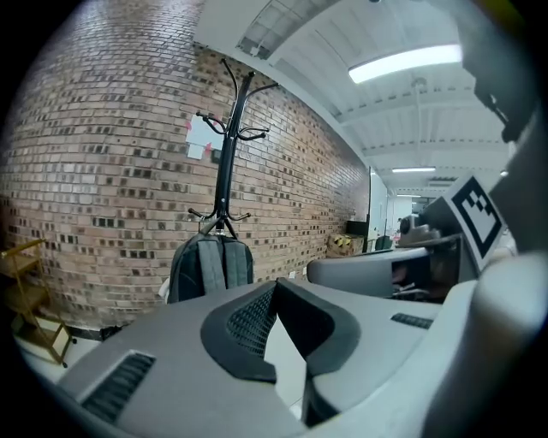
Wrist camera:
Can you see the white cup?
no
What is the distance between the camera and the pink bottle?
I can't see the pink bottle here.
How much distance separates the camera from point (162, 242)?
61.9 centimetres, roughly.
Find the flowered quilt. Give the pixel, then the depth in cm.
This photo doesn't show any flowered quilt.
